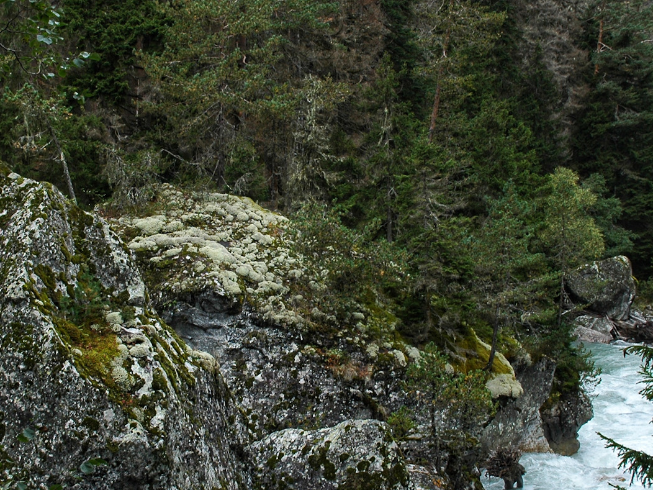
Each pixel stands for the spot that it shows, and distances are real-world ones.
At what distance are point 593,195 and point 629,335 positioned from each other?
6903 mm

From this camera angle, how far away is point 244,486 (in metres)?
8.21

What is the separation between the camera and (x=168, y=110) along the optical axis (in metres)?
15.8

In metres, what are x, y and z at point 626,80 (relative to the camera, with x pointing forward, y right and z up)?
(38.89, 17.86, 9.83)

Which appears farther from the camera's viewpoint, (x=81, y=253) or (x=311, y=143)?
(x=311, y=143)

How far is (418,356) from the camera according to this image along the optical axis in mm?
12922

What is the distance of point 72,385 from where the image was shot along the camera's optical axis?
6.15 metres

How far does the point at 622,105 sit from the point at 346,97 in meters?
26.9

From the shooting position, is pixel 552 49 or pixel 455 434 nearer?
pixel 455 434

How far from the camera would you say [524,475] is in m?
15.2

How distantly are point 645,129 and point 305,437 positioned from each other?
35.1m

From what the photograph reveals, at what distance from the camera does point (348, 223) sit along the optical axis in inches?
805

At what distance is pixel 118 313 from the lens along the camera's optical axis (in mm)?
7314

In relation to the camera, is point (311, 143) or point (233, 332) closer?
point (233, 332)

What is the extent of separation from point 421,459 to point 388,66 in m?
13.4

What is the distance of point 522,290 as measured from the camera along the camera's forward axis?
15.4m

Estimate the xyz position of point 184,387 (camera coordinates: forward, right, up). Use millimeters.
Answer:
(7280, -1670, -1674)

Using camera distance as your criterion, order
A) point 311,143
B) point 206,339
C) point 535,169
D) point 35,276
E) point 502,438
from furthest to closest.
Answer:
point 535,169 → point 311,143 → point 502,438 → point 206,339 → point 35,276

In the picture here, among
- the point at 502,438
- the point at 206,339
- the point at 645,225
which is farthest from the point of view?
the point at 645,225

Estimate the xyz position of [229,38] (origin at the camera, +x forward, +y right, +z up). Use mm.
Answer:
(16857, -2638, 5548)

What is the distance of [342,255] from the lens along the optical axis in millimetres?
13035

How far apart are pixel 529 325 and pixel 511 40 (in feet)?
74.4

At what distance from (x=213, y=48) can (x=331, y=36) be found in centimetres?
731
